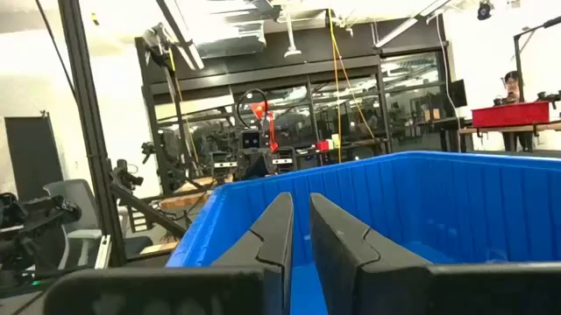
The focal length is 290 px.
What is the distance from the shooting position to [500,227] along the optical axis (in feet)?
1.326

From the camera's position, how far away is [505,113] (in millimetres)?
3408

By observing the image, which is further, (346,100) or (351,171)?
(346,100)

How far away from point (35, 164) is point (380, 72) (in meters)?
5.512

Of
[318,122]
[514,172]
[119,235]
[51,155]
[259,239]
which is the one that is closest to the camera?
[259,239]

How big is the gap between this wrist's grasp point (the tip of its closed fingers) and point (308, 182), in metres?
0.472

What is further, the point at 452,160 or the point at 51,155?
the point at 51,155

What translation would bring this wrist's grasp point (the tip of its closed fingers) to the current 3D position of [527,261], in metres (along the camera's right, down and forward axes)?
(0.313, 0.119, 0.259)

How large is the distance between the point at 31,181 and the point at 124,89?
4.979ft

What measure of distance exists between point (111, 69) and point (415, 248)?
168.44 inches

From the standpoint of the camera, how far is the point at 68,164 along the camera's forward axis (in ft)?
11.248

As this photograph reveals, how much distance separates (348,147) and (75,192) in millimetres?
4135

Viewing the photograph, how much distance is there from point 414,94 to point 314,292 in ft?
19.346

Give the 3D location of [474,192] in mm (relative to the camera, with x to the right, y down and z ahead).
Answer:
(306, 56, 444)

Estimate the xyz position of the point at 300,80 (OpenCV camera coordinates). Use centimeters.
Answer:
(37.9, -143.0, 533.3)

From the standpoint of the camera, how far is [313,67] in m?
5.358

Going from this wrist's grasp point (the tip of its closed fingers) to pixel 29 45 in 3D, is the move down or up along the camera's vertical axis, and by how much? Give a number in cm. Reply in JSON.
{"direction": "up", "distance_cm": 137.4}

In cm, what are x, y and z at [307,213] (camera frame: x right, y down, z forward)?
(5.5, 11.7, 57.7)

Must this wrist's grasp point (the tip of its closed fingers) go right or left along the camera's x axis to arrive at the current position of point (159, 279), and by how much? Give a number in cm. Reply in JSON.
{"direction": "left", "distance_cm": 2.5}

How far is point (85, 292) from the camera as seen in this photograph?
0.034 meters

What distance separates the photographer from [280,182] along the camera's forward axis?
0.573 metres

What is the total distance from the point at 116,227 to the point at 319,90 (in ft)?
16.459

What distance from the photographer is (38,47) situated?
3473 mm

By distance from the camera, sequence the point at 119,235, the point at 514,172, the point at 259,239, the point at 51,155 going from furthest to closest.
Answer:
the point at 51,155 → the point at 119,235 → the point at 514,172 → the point at 259,239

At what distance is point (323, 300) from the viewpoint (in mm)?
423

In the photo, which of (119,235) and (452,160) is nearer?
(452,160)

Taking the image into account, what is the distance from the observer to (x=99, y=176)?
70.9 cm
